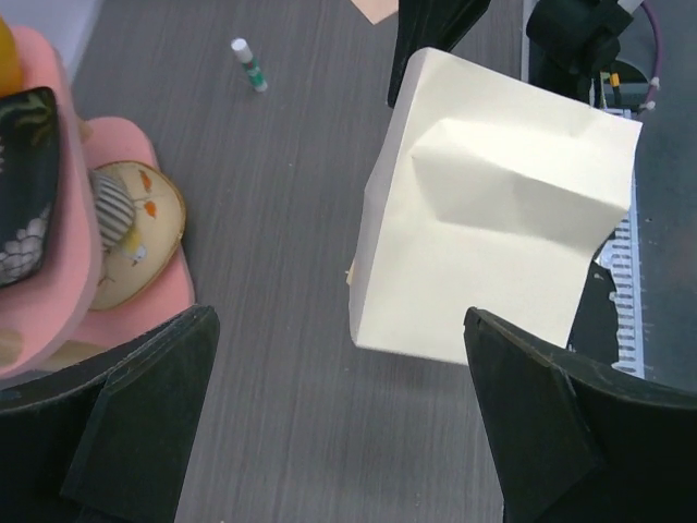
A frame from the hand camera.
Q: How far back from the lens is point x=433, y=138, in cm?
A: 19.1 cm
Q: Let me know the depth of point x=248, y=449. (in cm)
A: 47.3 cm
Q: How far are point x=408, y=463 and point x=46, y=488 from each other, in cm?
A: 42.6 cm
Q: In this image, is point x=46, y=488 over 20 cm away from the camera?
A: No
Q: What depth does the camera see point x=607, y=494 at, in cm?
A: 7.2 cm
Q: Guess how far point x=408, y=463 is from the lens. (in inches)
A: 17.3 in
